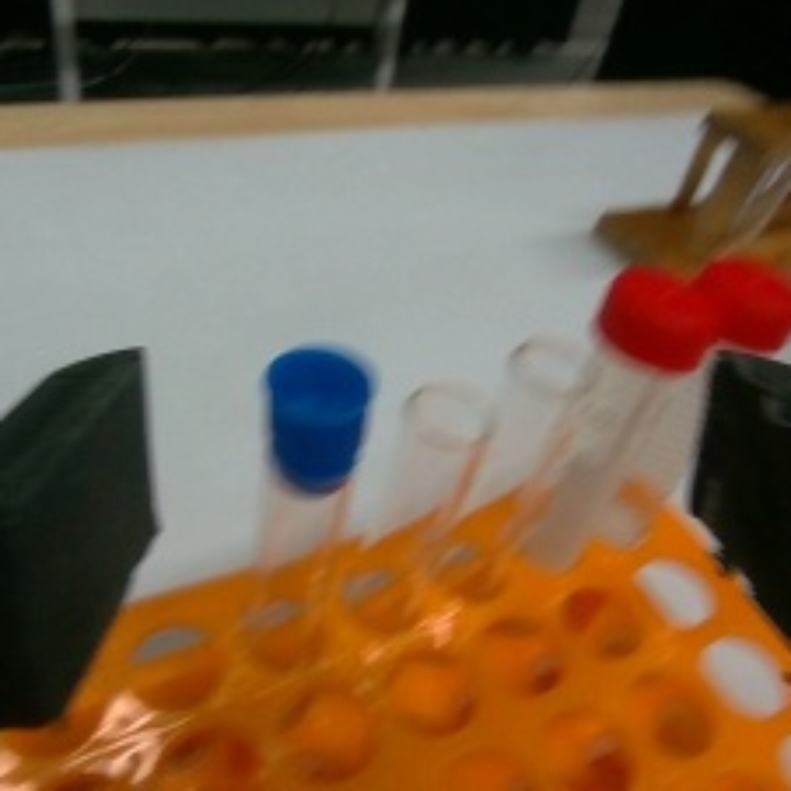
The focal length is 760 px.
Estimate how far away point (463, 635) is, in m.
0.159
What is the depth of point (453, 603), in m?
0.165
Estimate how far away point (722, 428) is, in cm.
9.0
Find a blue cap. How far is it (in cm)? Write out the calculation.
Location: (320, 383)
Opposite edges: (320, 348), (320, 491)
Apparent span = 491 − 348 = 143 px
True span ≈ 2.2 cm
Distance from the camera = focal length × true span / apparent span = 760 × 2.2 / 143 = 11.7 cm
